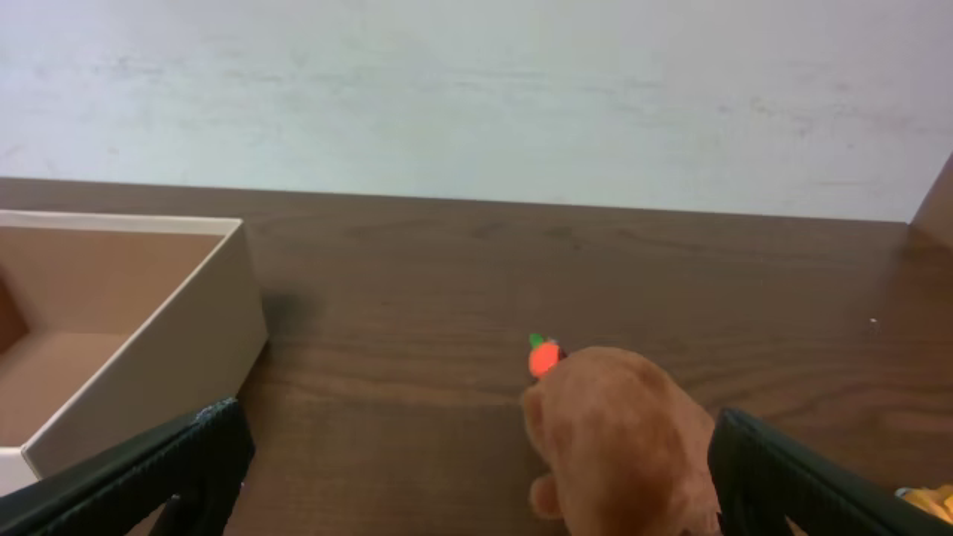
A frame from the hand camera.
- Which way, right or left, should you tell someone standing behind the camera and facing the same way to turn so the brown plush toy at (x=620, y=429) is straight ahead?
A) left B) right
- B)
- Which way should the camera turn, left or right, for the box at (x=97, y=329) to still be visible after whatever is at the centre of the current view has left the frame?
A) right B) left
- B)
